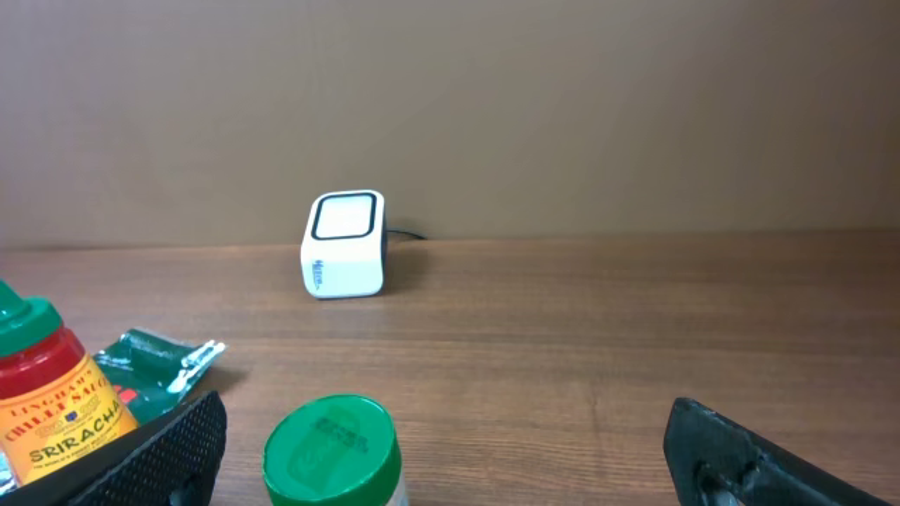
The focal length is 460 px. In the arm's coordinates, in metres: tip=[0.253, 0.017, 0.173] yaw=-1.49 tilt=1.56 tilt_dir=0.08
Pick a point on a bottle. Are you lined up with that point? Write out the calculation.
Bottle: pixel (63, 412)
Spot straight below the gripper: below the picture
Error right in the picture: about -0.210 m
Error up in the picture: about 0.107 m
Picture right, in the arm's axes = (cos(yaw), sin(yaw)) = (cos(-1.49), sin(-1.49)) = (0.081, -0.997)
Picture up, in the arm's axes = (-sin(yaw), cos(yaw)) = (0.997, 0.081)
Move = error right * picture right + error up * picture up = -0.210 * (0.081, -0.997) + 0.107 * (0.997, 0.081) = (0.090, 0.218) m
New position = tip + move = (0.253, 0.017) + (0.090, 0.218) = (0.343, 0.235) m
Length of the move = sqrt(0.090^2 + 0.218^2) = 0.236 m
Lined up (within 0.02 m)? 0.236 >= 0.02, so no
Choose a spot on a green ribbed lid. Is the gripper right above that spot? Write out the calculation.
Green ribbed lid: pixel (332, 463)
Spot straight below the gripper: below the picture
Error right in the picture: about -0.060 m
Error up in the picture: about 0.079 m
Picture right, in the arm's axes = (cos(yaw), sin(yaw)) = (cos(-1.49), sin(-1.49)) = (0.081, -0.997)
Picture up, in the arm's axes = (-sin(yaw), cos(yaw)) = (0.997, 0.081)
Move = error right * picture right + error up * picture up = -0.060 * (0.081, -0.997) + 0.079 * (0.997, 0.081) = (0.074, 0.066) m
New position = tip + move = (0.253, 0.017) + (0.074, 0.066) = (0.327, 0.083) m
Length of the move = sqrt(0.074^2 + 0.066^2) = 0.099 m
Lined up (within 0.02 m)? 0.099 >= 0.02, so no
